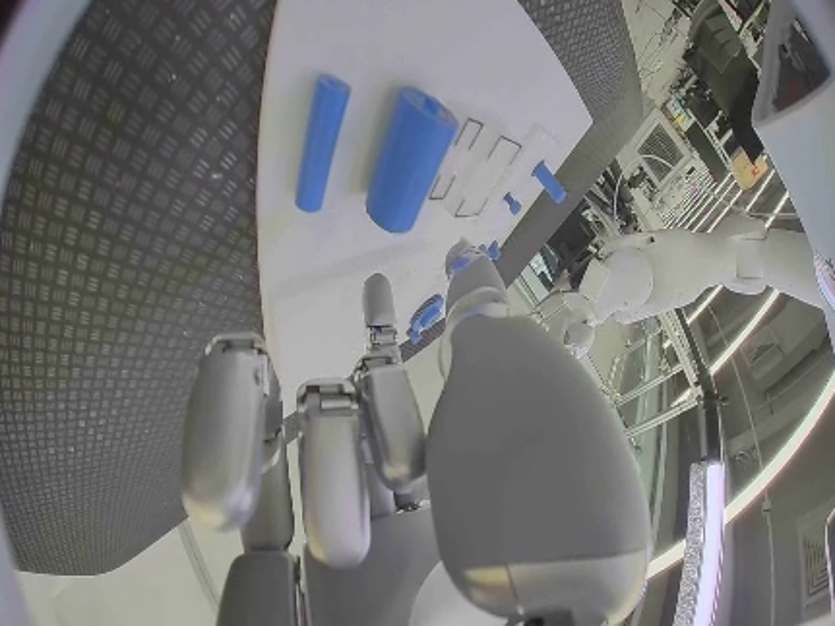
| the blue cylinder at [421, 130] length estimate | 6 centimetres. |
